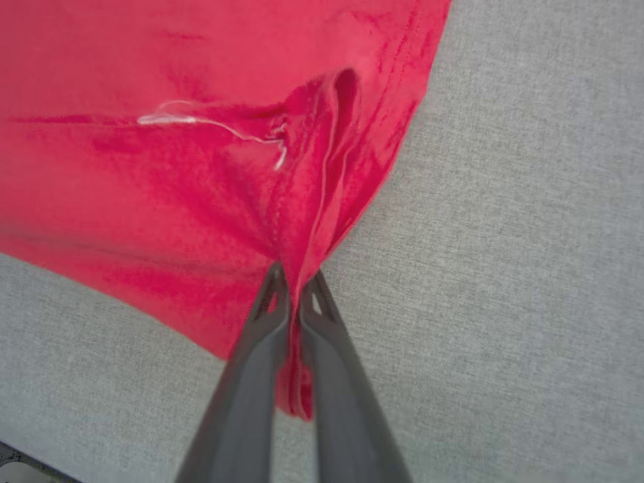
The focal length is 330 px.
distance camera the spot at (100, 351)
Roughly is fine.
about 160 mm

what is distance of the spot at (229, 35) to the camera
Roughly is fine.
about 174 mm

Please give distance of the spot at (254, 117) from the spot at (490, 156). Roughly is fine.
about 116 mm

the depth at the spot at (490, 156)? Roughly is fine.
about 169 mm

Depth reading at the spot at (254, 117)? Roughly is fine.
about 162 mm

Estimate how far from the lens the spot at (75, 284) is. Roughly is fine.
about 161 mm

